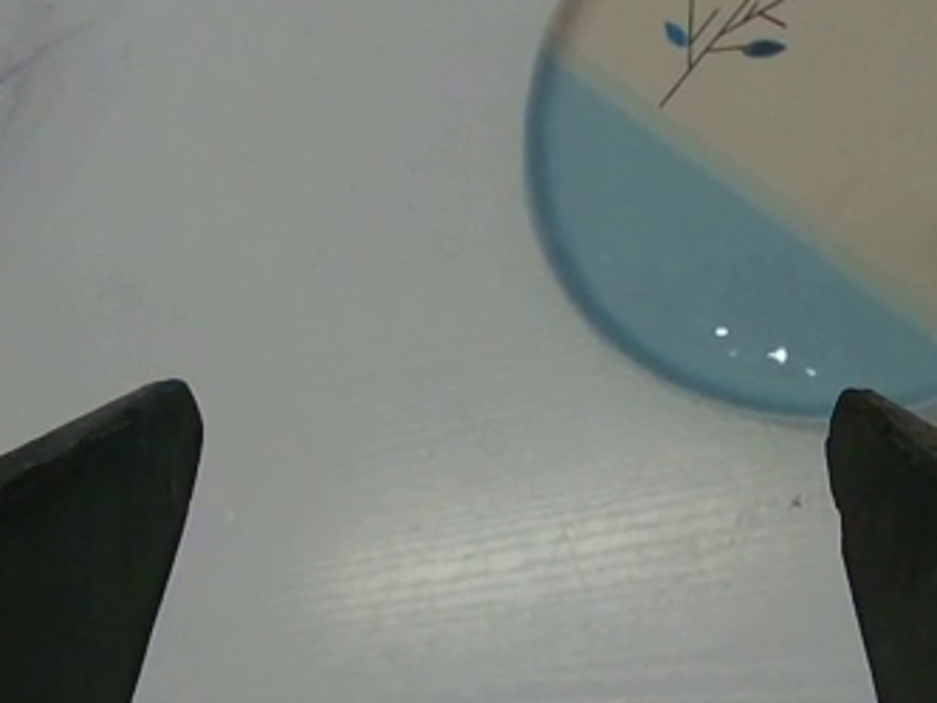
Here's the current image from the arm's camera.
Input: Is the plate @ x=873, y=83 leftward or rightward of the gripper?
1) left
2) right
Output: 2)
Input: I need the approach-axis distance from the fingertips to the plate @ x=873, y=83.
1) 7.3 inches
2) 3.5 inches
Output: 1)
